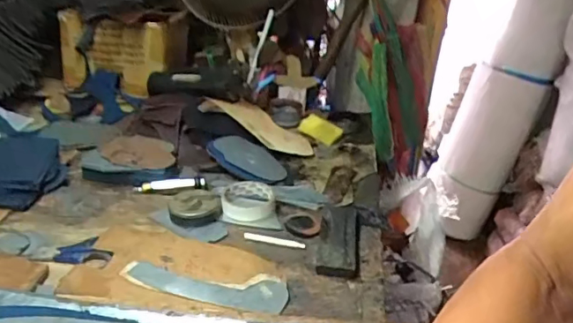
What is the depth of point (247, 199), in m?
0.799
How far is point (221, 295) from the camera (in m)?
0.634
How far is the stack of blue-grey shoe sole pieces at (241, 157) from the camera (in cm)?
97.4
